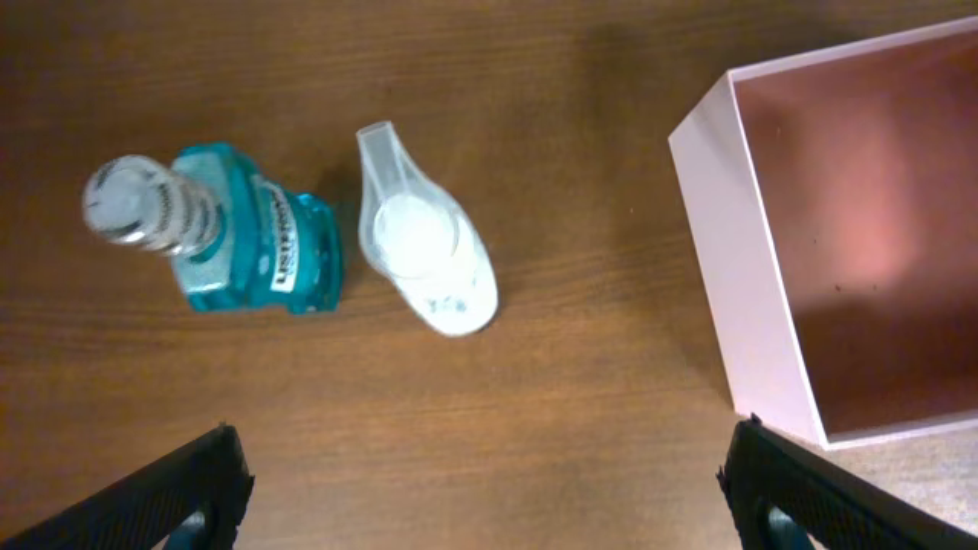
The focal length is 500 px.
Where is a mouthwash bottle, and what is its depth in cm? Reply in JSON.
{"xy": [246, 236], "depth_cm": 21.9}
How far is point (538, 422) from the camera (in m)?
0.327
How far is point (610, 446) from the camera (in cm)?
32.3
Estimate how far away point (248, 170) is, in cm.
23.0
